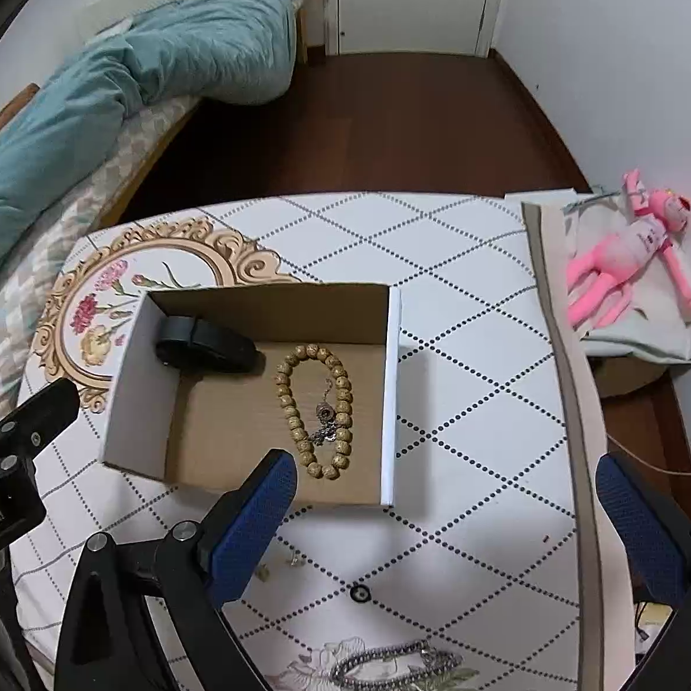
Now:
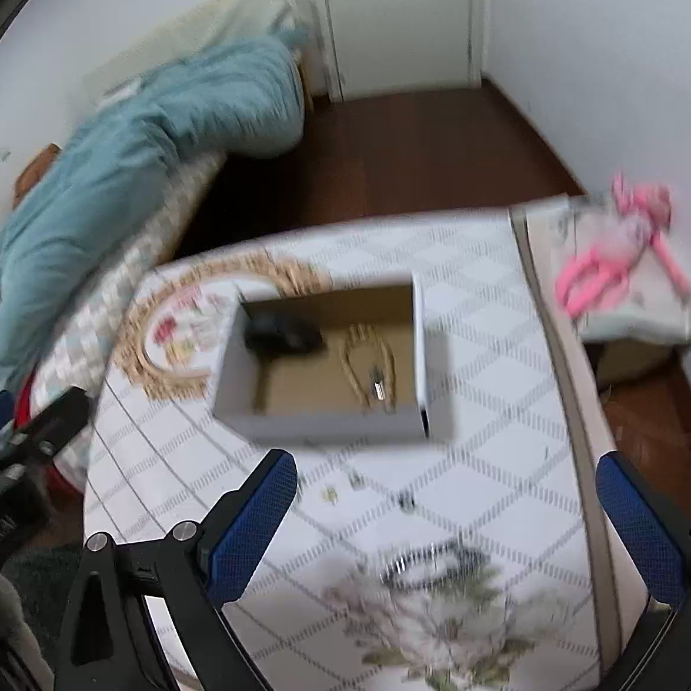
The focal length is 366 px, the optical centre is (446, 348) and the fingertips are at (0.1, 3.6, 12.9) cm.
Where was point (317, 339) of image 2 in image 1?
[252, 354]
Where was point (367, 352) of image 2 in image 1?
[317, 382]
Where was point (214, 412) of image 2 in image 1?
[108, 444]
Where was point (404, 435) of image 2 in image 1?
[360, 502]
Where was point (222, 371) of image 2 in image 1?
[118, 389]
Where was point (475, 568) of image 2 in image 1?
[444, 669]
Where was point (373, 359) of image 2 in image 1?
[324, 393]
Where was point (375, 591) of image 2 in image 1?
[323, 686]
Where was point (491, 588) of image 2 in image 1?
[462, 690]
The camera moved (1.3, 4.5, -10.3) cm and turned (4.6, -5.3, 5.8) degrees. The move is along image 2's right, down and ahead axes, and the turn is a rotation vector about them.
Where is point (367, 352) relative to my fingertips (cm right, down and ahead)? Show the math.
In image 1: (317, 382)
Lens distortion: small
Without the rotation = (317, 382) rotated by (-4.6, 5.3, -5.8) degrees = (358, 422)
Parallax in y = 422 - 352 = 70 px
Pixels from centre = 422 - 348 = 74 px
Depth = (focal length · move down - pixels from centre · move ahead) / parallax = (366 · 4.5 - 74 · (-10.3)) / 70 = (1647 - (-762.2)) / 70 = 2409.2 / 70 = 34.4 cm
Right of the camera ≈ -7.6 cm
Down from the camera ≈ 0.4 cm
Offset = (right, down, depth) - fingertips = (-7.6, 0.4, 34.4) - (0.1, 3.6, 12.9) = (-7.7, -3.2, 21.5) cm
Between the fingers? no
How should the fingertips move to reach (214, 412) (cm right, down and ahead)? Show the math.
In image 1: (108, 444)
Lens distortion: too large to triangulate
Depth by eye ≈ 25.1 cm
Right of the camera ≈ -18.9 cm
Down from the camera ≈ 5.2 cm
Offset = (right, down, depth) - fingertips = (-18.9, 5.2, 25.1) - (0.1, 3.6, 12.9) = (-19.0, 1.6, 12.2) cm
Between the fingers? no
